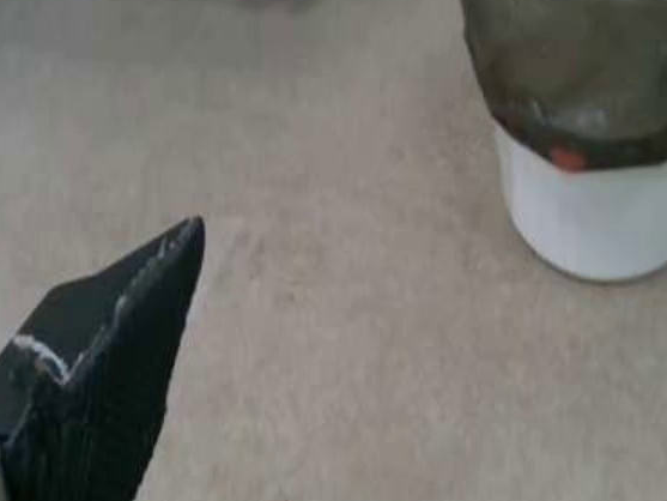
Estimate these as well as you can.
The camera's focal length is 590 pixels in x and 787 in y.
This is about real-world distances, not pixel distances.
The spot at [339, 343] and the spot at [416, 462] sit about 120 mm from each other.
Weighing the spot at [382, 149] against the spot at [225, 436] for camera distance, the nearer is the spot at [225, 436].
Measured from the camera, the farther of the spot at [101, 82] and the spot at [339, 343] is the spot at [101, 82].
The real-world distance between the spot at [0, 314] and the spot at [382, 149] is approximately 461 mm.
